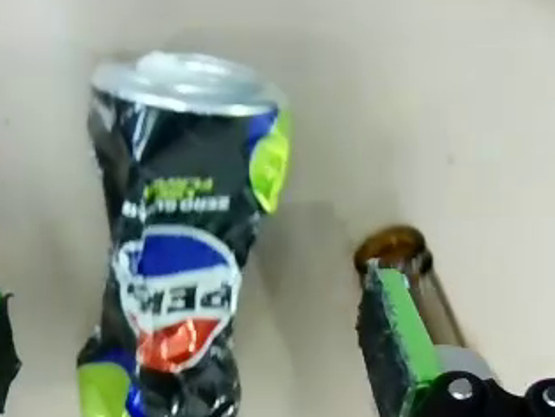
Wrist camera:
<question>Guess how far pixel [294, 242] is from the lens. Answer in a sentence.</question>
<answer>Pixel [294, 242] lies at roughly 24 centimeters from the camera.</answer>
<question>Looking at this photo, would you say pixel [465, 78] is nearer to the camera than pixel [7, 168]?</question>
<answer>No.</answer>
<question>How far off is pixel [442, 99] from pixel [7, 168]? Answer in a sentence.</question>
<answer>A string stretched from pixel [7, 168] to pixel [442, 99] would measure 16 centimeters.</answer>
